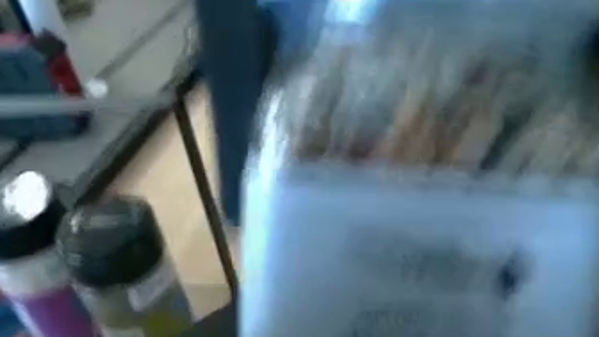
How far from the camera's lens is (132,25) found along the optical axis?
11.211 feet

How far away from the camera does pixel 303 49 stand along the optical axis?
0.06 meters

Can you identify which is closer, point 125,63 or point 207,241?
point 207,241

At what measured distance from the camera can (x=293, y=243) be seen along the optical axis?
6.2 cm

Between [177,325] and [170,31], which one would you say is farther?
[170,31]

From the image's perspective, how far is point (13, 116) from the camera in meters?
2.40

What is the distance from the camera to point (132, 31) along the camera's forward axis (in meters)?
3.34

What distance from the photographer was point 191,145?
299mm

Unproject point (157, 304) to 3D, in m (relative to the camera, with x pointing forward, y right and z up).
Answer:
(0.269, -0.065, -0.063)

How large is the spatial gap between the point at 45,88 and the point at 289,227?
96.22 inches

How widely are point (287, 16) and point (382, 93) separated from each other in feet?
0.06

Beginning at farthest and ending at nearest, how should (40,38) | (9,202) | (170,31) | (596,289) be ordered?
(170,31) → (40,38) → (9,202) → (596,289)

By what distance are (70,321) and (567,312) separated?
11.13 inches

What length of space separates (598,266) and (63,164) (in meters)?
2.35

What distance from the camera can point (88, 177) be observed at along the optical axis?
561mm

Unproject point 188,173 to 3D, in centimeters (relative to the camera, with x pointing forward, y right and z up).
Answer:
(57.1, -10.6, -0.6)

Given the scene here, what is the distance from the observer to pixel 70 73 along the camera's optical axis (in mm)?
2371

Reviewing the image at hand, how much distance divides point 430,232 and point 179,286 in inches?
9.47

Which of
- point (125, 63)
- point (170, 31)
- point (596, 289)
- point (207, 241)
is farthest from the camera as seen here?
point (170, 31)

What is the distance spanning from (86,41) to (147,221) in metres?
3.28

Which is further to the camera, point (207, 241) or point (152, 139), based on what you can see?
point (152, 139)

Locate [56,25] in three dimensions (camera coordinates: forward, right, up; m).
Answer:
(2.568, -1.016, 0.595)

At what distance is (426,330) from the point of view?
0.06 metres
